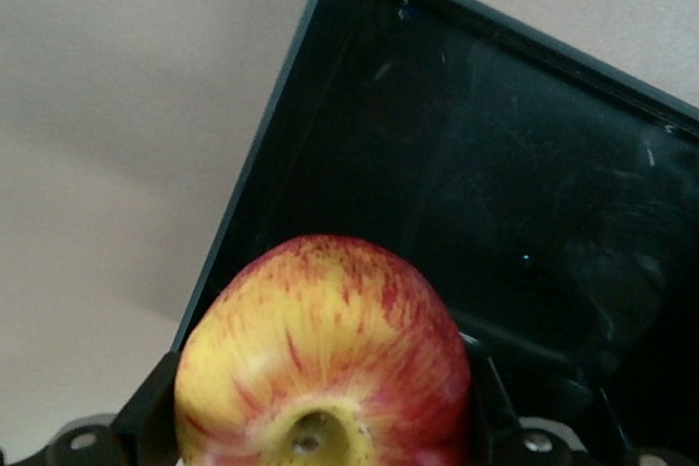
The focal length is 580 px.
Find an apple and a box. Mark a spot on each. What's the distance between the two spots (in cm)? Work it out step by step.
Apple: at (321, 383), depth: about 11.9 cm
Box: at (507, 173), depth: about 33.1 cm
Difference across the image: about 10.2 cm
Depth difference = 33.1 - 11.9 = 21.2 cm
Straight-line distance = sqrt(difference across the image^2 + depth difference^2) = sqrt(10.2^2 + 21.2^2) = 23.5 cm
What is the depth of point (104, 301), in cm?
38.9
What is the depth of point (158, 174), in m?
0.356
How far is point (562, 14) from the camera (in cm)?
30.2
